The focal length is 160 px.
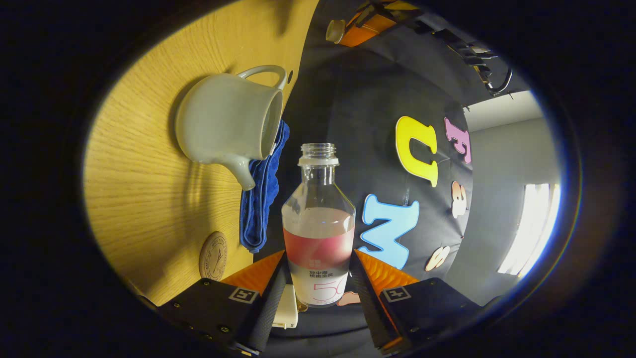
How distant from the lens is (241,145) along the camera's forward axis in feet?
0.270

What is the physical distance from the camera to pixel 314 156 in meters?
0.106

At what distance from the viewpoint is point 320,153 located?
0.346 feet

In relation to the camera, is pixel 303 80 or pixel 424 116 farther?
pixel 424 116

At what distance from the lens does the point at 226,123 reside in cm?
7.2

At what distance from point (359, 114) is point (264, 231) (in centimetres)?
58.2

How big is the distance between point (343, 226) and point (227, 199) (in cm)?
18.0

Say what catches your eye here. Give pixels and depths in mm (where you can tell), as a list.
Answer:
- water bottle [318, 223]
- tabletop [148, 199]
- coaster [213, 255]: 144 mm
- teapot [228, 125]: 73 mm
- blue towel [258, 209]: 285 mm

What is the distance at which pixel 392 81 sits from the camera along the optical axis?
0.652m

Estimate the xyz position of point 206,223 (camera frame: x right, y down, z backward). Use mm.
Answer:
(-125, 50, -141)

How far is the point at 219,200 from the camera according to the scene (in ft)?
0.573

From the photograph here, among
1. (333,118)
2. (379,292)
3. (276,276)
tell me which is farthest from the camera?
(333,118)

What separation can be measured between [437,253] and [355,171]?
76.6 cm

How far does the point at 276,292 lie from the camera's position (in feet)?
0.273

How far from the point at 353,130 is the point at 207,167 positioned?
0.536 m

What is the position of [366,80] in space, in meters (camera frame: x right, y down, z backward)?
(0.237, -0.579, -0.615)

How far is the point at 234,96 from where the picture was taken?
0.070 metres

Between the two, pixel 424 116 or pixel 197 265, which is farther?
pixel 424 116
